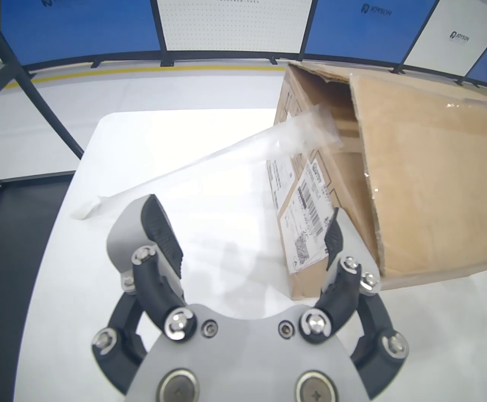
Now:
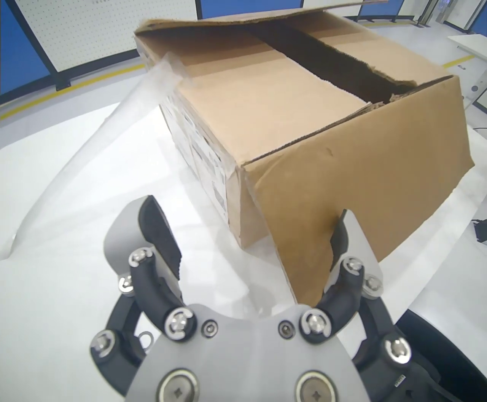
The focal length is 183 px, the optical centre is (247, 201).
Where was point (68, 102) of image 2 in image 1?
[167, 80]
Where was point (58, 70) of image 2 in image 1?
[167, 48]
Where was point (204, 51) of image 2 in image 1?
hidden
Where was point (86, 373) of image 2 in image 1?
hidden
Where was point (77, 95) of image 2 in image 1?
[176, 77]
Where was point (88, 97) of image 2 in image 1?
[184, 81]
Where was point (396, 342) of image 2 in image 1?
on the gripper
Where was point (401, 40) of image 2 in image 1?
out of view
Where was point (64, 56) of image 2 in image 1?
[178, 39]
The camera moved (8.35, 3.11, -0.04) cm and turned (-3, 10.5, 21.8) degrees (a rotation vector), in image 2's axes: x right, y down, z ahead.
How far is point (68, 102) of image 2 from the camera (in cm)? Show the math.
Same point in image 1: (167, 80)
Lens distortion: too large to triangulate
Depth by eye ≈ 146.4 cm
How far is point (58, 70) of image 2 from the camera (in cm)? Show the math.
Same point in image 1: (167, 48)
Lens distortion: too large to triangulate
Depth by eye ≈ 151.2 cm
